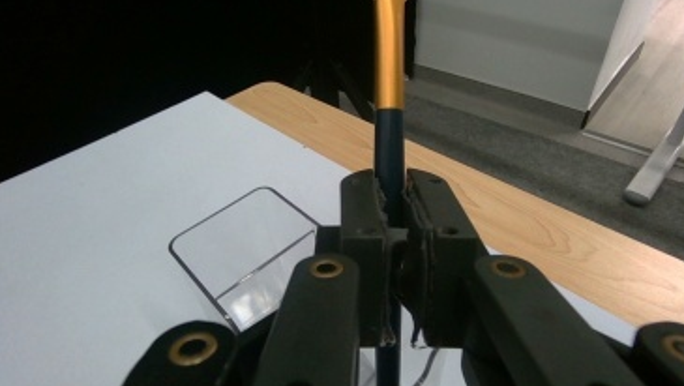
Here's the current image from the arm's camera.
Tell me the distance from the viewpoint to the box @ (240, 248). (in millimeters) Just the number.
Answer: 233
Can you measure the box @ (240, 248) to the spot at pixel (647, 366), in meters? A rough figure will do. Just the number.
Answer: 0.20
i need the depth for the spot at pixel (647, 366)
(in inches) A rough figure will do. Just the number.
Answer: 2
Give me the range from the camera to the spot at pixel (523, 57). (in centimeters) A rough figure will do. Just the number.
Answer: 152
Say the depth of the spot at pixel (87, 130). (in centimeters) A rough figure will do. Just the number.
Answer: 87
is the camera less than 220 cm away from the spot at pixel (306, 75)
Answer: Yes
